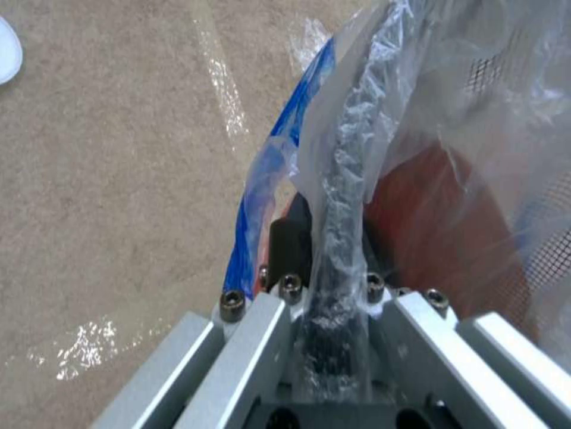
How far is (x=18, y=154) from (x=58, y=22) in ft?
0.603

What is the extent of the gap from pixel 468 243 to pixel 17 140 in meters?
0.531

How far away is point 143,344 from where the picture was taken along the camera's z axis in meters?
0.373

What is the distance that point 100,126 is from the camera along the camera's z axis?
1.430ft

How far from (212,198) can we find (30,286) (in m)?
0.239

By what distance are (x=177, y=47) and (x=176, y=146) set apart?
155mm

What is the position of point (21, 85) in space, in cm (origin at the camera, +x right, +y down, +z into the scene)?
(-38.0, -13.8, 41.4)

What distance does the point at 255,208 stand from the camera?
0.155m

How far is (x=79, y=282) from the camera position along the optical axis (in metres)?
0.369

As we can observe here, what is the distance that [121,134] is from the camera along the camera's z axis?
44.3 cm

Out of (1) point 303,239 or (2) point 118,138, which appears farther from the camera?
(2) point 118,138

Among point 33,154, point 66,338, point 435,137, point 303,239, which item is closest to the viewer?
point 303,239

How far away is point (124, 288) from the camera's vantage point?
0.384 meters

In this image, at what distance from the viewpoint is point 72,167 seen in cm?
40.6

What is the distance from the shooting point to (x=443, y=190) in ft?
0.613

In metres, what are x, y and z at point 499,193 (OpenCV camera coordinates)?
(0.127, -0.009, 0.173)

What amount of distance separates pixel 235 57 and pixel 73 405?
0.476m

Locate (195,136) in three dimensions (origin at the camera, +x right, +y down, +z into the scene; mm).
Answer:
(-149, -96, 484)

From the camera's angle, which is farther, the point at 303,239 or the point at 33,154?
the point at 33,154

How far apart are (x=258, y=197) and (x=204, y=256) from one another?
0.987 feet

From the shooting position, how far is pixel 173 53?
1.696 ft

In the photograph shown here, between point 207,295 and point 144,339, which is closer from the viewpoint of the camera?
point 144,339

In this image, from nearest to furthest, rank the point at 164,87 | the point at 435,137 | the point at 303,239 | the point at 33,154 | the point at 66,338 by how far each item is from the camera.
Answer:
the point at 303,239 < the point at 435,137 < the point at 66,338 < the point at 33,154 < the point at 164,87
